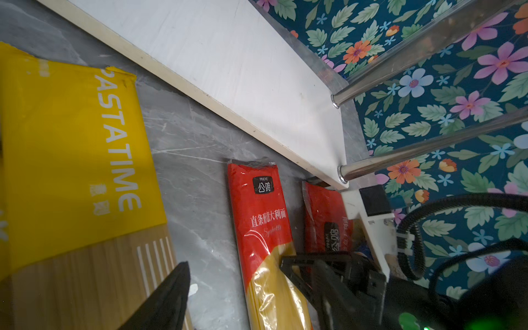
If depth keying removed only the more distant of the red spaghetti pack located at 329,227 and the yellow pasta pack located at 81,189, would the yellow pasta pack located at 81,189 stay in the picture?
Yes.

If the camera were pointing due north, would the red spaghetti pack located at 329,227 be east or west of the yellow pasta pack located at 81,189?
East.

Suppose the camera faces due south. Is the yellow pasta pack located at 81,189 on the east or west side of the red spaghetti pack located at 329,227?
East.

